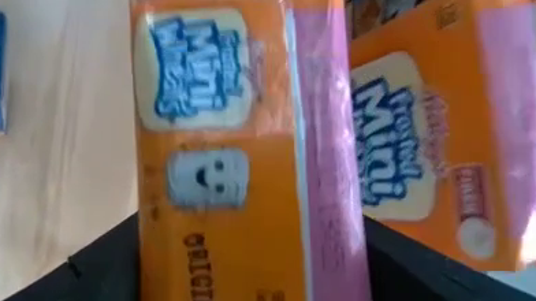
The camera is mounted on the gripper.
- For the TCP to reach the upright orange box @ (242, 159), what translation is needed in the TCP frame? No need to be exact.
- To get to the upright orange box @ (242, 159): 0 in left, 1 in up and 1 in back.
